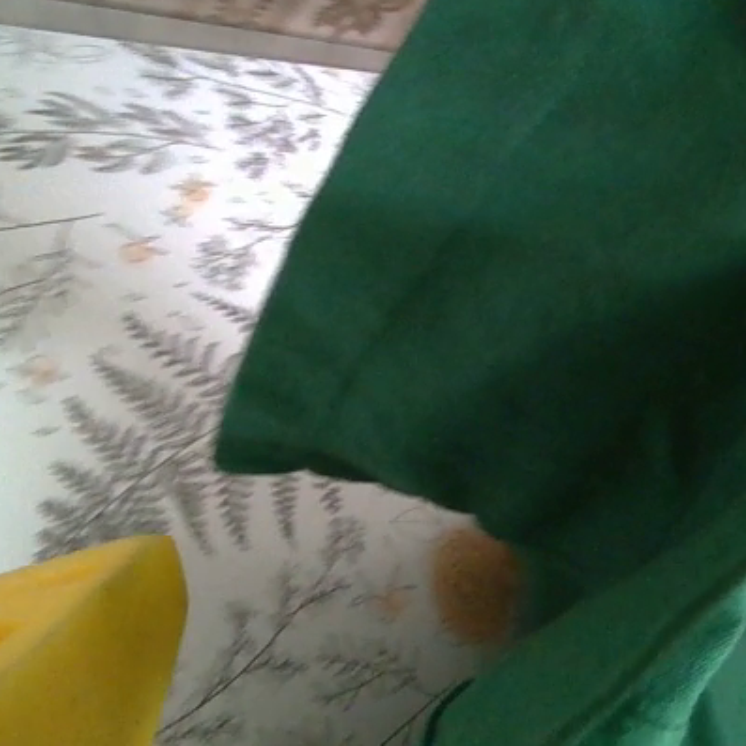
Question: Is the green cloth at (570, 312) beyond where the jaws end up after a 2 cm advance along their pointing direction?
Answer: yes

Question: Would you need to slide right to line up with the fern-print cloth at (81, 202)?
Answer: no

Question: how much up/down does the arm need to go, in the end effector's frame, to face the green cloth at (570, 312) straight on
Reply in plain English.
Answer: 1.9 cm up relative to the gripper axis.

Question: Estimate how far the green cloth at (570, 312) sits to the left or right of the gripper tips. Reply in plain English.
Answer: My estimate is 1.4 cm to the right.

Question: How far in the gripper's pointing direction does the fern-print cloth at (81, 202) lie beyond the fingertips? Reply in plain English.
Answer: Something like 18.4 cm.

